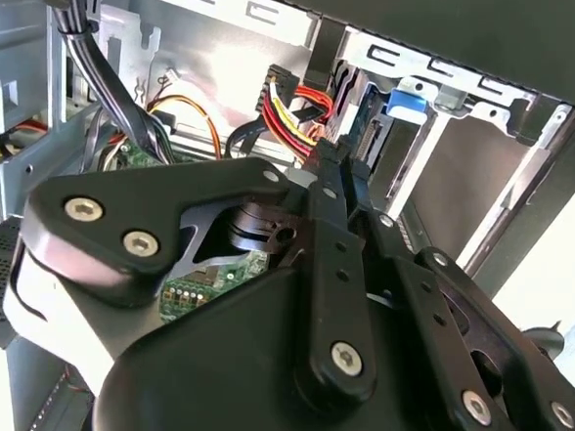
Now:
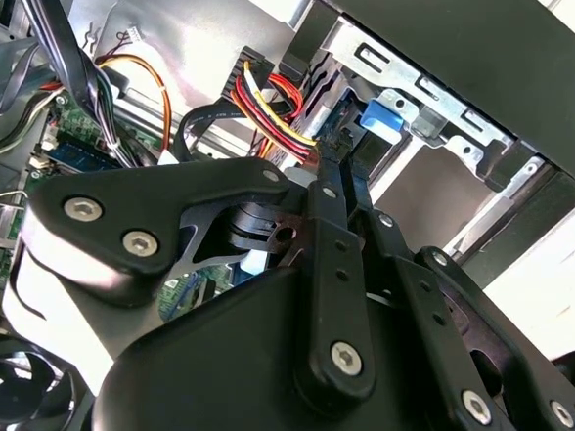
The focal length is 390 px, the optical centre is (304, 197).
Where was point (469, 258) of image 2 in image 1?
[518, 212]
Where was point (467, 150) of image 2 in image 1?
[493, 113]
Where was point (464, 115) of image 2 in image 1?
[481, 84]
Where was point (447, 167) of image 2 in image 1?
[483, 130]
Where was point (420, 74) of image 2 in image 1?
[430, 58]
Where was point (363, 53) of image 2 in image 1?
[374, 53]
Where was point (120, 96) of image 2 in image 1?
[172, 132]
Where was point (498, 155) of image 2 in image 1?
[524, 112]
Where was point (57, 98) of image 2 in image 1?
[121, 147]
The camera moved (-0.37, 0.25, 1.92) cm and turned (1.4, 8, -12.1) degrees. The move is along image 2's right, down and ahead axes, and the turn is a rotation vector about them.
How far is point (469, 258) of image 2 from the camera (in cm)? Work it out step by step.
Same point in image 1: (518, 212)
Lens distortion: small
Corrected for the turn = (518, 212) rotated by (-1.4, -8, 12.1) degrees = (444, 257)
Disparity in x = 444 - 469 = -25 px
Pixels from centre = 444 - 304 = 140 px
Depth = (focal length * move right - pixels from centre * move ahead) / disparity = (390 * (-0.37) - 140 * 1.92) / (-25) = (-144.3 - 268.8) / (-25) = -413.1 / (-25) = 16.5 cm
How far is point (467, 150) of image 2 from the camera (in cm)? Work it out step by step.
Same point in image 1: (493, 113)
Lens distortion: small
Corrected for the turn = (493, 113) rotated by (-1.4, -8, 12.1) degrees = (441, 161)
Disparity in x = 441 - 467 = -26 px
Pixels from centre = 441 - 304 = 137 px
Depth = (focal length * move right - pixels from centre * move ahead) / disparity = (390 * (-0.37) - 137 * 1.92) / (-26) = (-144.3 - 263.04) / (-26) = -407.34 / (-26) = 15.7 cm
